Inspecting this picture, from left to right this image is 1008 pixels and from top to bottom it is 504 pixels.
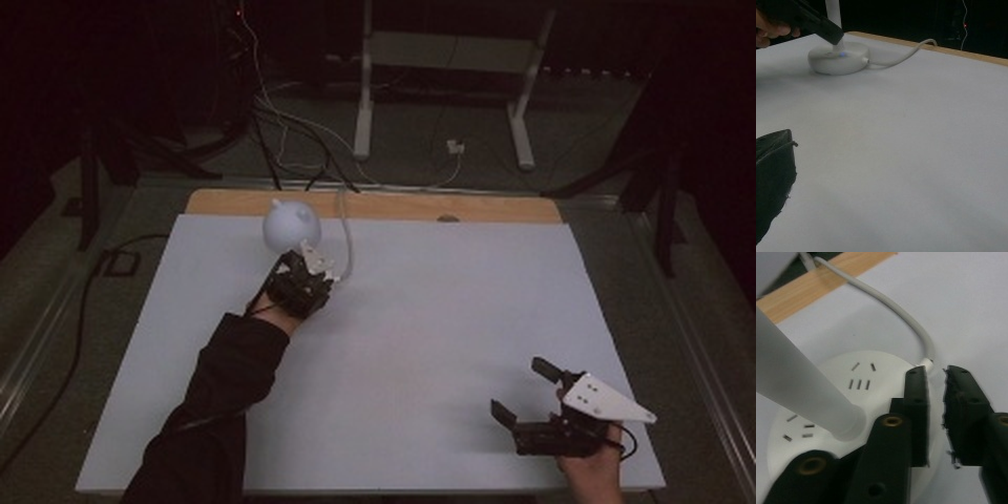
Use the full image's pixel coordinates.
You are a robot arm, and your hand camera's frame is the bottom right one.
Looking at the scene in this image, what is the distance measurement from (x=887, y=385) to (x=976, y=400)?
8.3cm

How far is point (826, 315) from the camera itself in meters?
0.254

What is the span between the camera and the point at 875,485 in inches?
2.00

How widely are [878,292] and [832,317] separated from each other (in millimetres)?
56

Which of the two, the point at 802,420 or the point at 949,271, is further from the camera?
the point at 949,271

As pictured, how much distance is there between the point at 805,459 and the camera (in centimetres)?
6.5

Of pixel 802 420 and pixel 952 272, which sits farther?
pixel 952 272

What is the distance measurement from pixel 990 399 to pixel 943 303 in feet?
0.355

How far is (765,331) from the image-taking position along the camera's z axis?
8.1cm

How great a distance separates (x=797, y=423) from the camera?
0.162m

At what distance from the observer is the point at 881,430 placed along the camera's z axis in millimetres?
70

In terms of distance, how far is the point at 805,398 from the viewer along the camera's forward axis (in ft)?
0.345

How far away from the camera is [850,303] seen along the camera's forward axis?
0.253 m

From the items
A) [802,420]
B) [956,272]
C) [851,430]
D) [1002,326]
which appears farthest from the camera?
[956,272]

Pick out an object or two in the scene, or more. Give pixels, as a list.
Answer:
- white cord (909, 320)

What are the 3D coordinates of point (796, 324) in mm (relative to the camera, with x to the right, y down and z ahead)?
(-91, -59, 262)

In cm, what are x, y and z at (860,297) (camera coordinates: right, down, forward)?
(-2.2, -8.7, 25.4)

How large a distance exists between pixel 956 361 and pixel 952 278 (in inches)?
3.98
